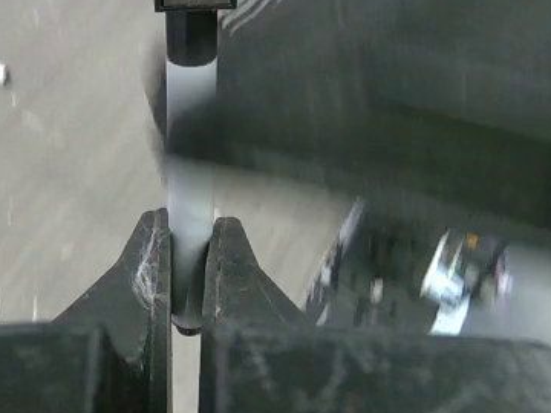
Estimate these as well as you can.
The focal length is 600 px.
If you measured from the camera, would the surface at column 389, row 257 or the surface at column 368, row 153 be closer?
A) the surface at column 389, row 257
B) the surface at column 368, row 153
B)

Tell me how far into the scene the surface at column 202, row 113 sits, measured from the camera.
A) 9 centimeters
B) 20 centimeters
A)

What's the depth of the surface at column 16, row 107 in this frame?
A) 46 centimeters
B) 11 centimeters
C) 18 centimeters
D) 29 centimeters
A)

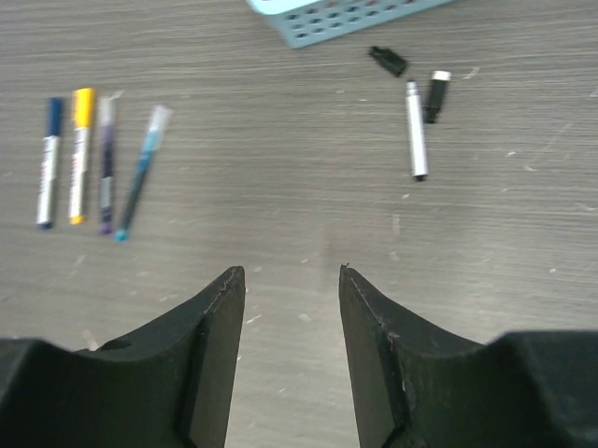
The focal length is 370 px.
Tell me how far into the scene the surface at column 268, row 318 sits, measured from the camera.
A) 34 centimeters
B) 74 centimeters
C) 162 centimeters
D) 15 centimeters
A)

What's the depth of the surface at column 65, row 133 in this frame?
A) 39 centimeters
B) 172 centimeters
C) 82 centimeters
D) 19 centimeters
A)

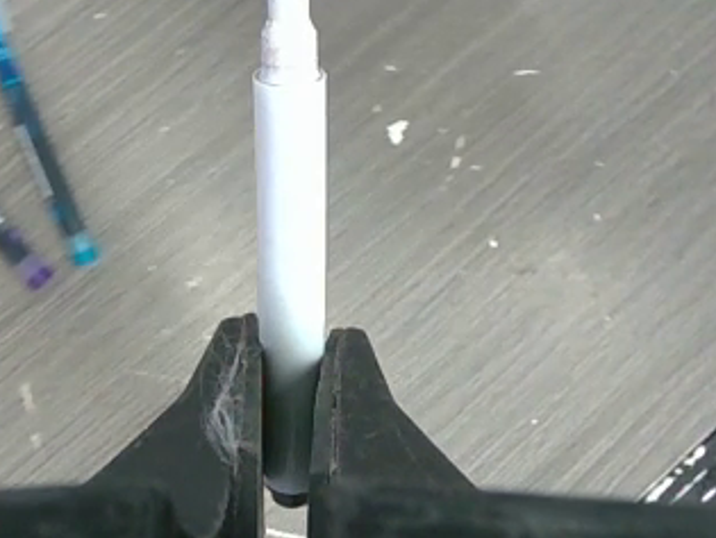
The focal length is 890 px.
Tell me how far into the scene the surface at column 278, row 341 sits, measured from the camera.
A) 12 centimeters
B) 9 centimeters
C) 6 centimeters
A)

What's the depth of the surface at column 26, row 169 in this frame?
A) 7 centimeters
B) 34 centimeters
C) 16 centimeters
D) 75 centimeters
B)

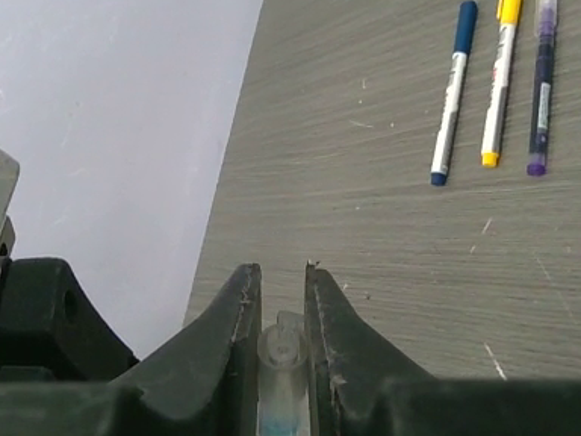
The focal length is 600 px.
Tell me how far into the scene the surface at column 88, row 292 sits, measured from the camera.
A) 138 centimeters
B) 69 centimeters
B)

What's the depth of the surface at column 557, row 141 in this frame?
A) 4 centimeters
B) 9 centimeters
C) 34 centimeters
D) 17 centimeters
C)

